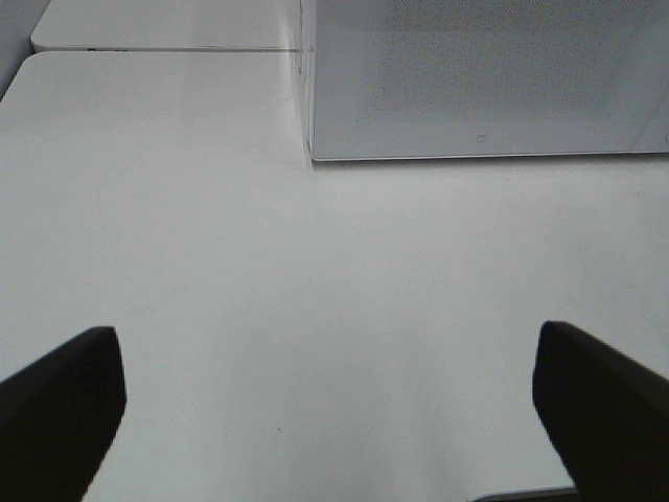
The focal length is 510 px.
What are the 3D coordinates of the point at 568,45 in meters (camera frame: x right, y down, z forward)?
(0.206, -0.160, 0.457)

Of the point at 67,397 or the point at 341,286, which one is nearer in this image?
the point at 67,397

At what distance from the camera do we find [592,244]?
488 millimetres

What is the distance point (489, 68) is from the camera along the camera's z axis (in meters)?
0.466

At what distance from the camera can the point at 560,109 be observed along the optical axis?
1.671ft

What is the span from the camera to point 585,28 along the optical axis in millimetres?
446

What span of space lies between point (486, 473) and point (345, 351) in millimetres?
128

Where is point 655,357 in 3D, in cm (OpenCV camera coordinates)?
(25.6, 10.2, 41.3)

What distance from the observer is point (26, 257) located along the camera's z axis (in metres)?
0.458

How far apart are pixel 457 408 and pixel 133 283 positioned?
11.12 inches

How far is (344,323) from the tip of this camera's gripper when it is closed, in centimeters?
30.7

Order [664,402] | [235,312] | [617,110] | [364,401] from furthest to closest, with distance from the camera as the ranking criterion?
1. [617,110]
2. [235,312]
3. [364,401]
4. [664,402]

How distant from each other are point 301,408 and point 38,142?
1.350 ft

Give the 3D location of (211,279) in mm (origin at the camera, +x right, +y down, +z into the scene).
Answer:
(-105, 45, 449)

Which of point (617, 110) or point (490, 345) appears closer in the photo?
point (490, 345)

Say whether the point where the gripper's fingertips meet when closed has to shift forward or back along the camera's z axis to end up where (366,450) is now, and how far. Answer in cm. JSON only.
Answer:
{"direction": "forward", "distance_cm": 23.9}

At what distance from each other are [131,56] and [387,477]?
588 millimetres

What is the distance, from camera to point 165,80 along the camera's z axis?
25.37 inches

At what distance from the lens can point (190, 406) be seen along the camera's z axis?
0.376m

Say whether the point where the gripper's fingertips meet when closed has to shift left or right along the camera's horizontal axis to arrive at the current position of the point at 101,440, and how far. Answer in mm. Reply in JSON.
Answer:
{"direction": "left", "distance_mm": 48}

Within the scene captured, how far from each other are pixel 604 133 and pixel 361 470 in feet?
1.361

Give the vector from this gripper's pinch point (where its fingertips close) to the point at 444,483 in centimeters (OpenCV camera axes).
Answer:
(7.5, 13.8, 22.6)

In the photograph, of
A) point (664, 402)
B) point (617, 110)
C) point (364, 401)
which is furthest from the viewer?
point (617, 110)

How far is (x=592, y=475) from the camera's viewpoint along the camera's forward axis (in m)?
0.100

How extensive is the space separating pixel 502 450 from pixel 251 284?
0.232 m

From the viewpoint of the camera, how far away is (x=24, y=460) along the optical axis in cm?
8.4
